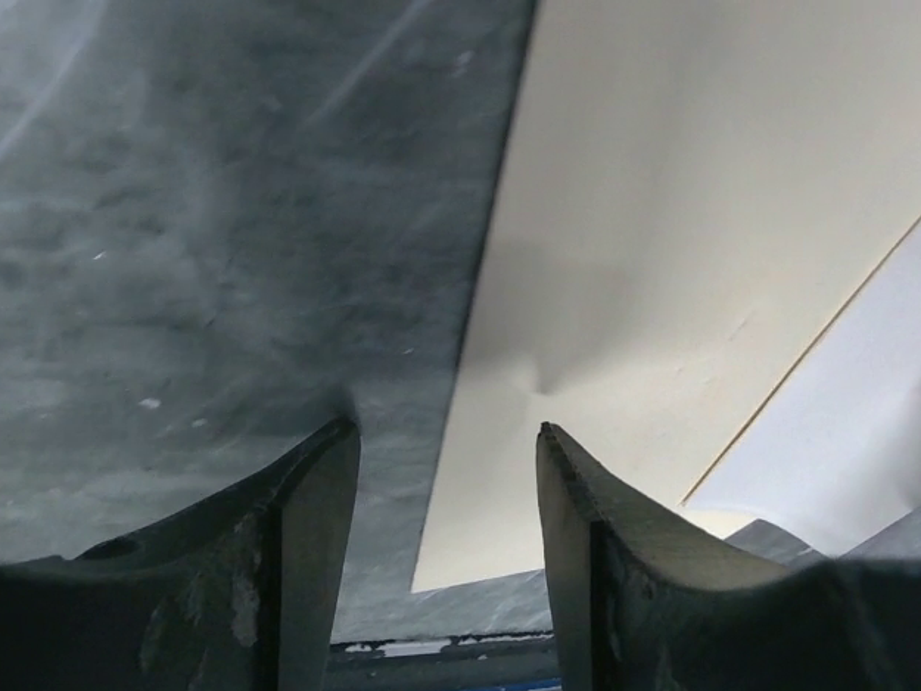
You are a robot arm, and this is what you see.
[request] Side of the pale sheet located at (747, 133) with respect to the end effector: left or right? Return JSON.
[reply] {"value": "right"}
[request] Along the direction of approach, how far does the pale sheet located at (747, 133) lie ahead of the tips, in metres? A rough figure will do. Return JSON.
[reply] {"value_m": 0.03}
